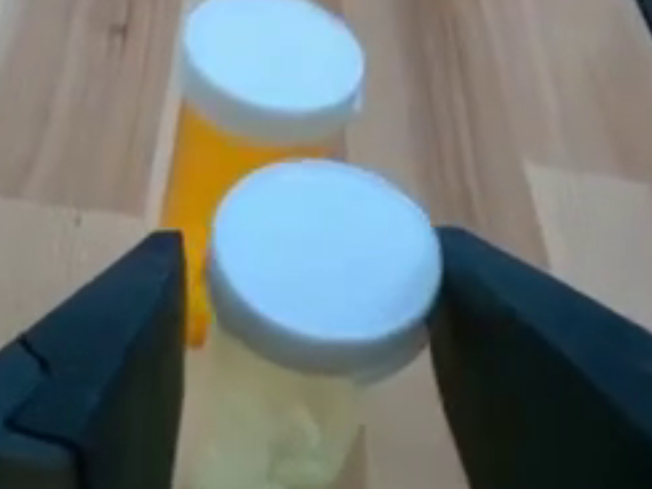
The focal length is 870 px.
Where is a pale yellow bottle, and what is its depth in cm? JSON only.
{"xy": [327, 255], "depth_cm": 9.7}
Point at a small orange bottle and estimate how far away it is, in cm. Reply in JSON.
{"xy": [273, 57], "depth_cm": 12.1}
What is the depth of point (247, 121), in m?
0.12
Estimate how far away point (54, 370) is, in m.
0.07
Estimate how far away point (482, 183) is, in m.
0.20
